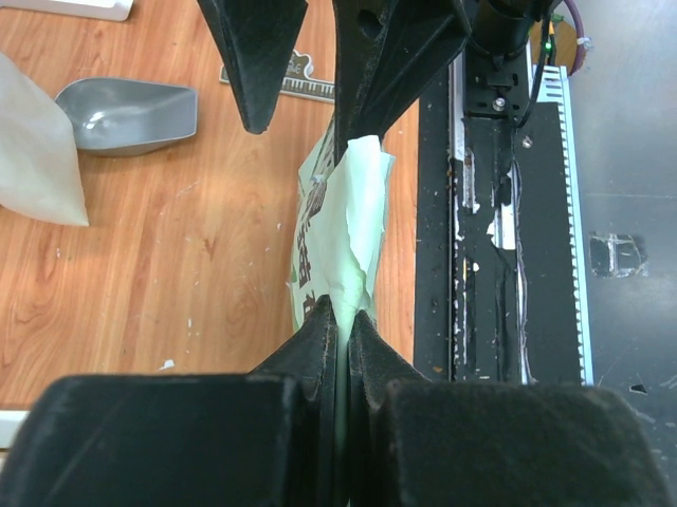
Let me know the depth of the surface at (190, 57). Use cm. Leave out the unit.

46.2

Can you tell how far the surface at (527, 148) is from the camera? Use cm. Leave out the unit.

43.7

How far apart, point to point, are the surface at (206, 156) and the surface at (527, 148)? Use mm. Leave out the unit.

339

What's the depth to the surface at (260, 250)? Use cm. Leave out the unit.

40.7

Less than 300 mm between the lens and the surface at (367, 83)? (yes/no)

yes

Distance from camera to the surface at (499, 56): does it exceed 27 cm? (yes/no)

yes

